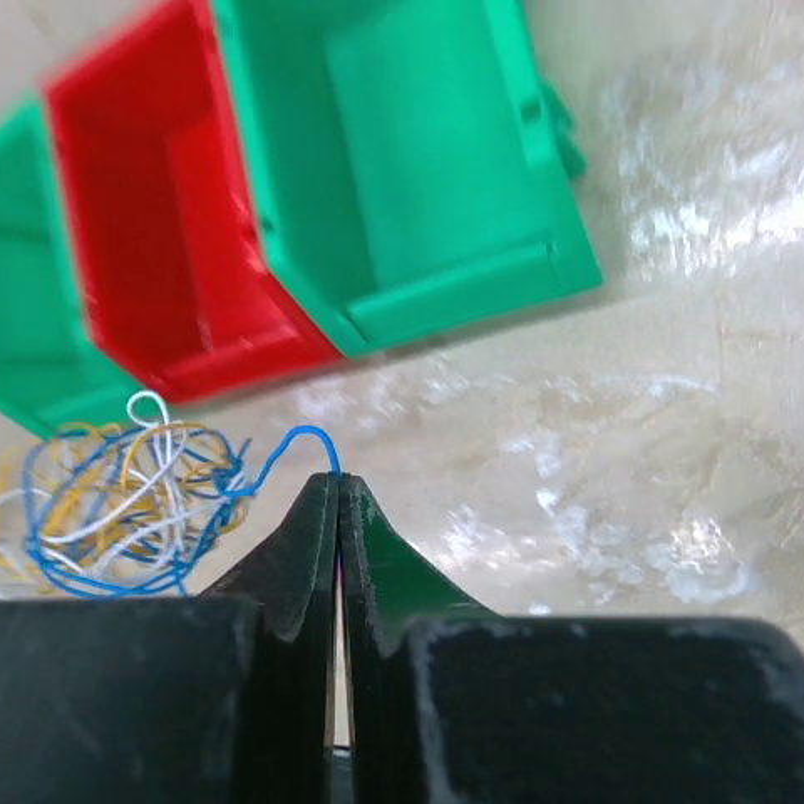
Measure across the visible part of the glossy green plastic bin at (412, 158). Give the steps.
Actual span ≈ 12.4 cm
Opposite edges: (253, 184), (567, 116)
Span in the image = √((567 − 253)² + (184 − 116)²) = 321 px
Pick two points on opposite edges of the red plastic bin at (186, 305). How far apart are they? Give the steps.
Actual span ≈ 18.0 cm
Opposite edges: (101, 43), (232, 388)
Span in the image = √((232 − 101)² + (388 − 43)²) = 369 px
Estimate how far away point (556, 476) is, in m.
0.297
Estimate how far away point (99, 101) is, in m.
0.345
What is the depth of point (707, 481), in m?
0.265
